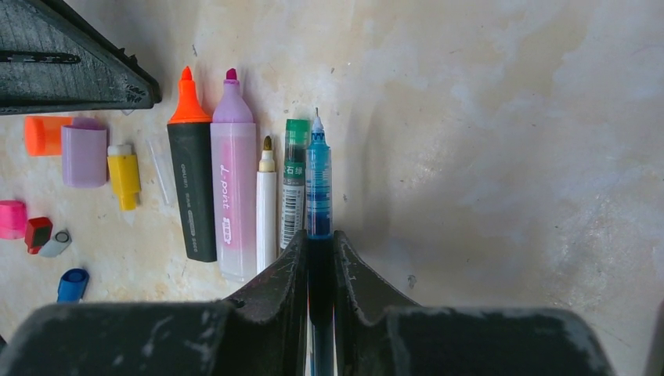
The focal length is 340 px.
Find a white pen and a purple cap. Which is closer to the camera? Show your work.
White pen: pixel (266, 176), depth ≈ 15.7 cm
Purple cap: pixel (86, 133), depth ≈ 21.1 cm
Compare the depths: 15.7 < 21.1
Answer: white pen
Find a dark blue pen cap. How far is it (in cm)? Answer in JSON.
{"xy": [74, 278], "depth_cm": 25.6}
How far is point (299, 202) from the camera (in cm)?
15.3
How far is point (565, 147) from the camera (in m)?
0.108
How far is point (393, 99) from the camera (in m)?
0.132
